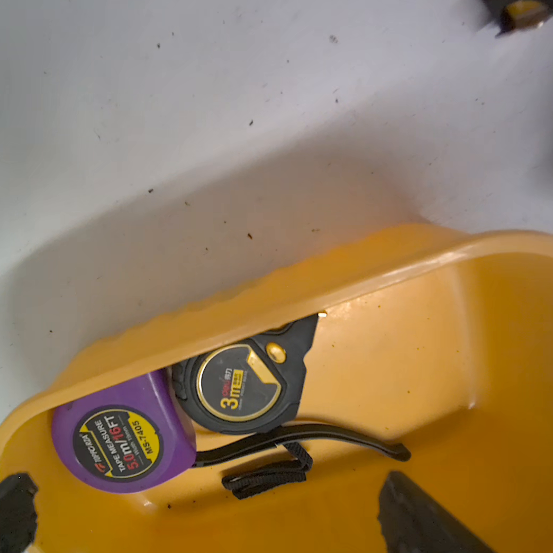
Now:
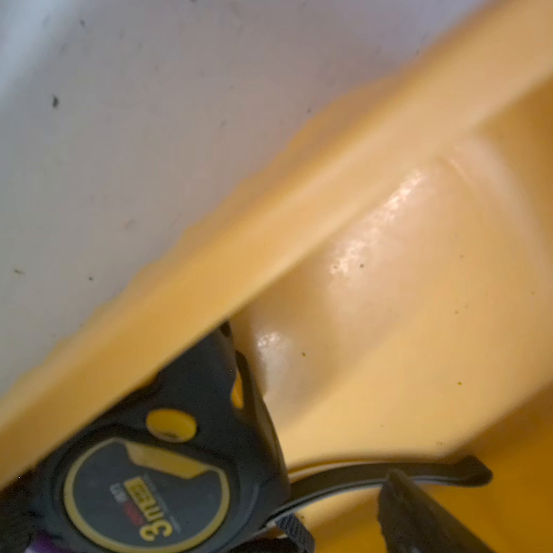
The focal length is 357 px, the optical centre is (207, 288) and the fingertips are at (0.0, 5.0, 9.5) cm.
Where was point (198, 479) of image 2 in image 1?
[267, 385]
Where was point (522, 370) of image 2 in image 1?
[441, 396]
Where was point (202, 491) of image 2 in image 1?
[264, 393]
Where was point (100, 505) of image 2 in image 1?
[214, 376]
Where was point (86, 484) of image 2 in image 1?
[217, 362]
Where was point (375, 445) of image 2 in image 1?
[351, 418]
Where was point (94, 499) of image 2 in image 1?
[214, 371]
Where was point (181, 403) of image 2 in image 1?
[283, 345]
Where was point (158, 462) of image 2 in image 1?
[257, 367]
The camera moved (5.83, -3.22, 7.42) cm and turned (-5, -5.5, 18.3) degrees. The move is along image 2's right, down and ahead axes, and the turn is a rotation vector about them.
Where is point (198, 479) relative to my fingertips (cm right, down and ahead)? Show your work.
Match in image 1: (267, 385)
Lens distortion: small
Without the rotation = (267, 385) rotated by (5, 5.5, -18.3) degrees = (324, 326)
Disparity in y = 326 - 479 = -153 px
Pixels from centre = 326 - 288 = 38 px
Depth = (focal length * move down - pixels from centre * move ahead) / disparity = (357 * (-3.22) - 38 * 7.42) / (-153) = (-1149.54 - 281.96) / (-153) = -1431.5 / (-153) = 9.4 cm
Right of the camera: about -0.2 cm
Down from the camera: about 4.7 cm
From the fingertips = (right, down, depth) - fingertips = (-0.2, 4.7, 9.4) - (0.0, 5.0, 9.5) = (-0.2, -0.3, -0.1) cm
Between the fingers? yes
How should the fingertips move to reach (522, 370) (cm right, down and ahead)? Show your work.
Match in image 1: (441, 396)
Lens distortion: small, but non-square pixels can throw off triangulation
Depth: about 11.4 cm
Right of the camera: about 10.1 cm
Down from the camera: about 2.4 cm
From the fingertips = (right, down, depth) - fingertips = (10.1, 2.4, 11.4) - (0.0, 5.0, 9.5) = (10.1, -2.6, 1.9) cm
Between the fingers? no
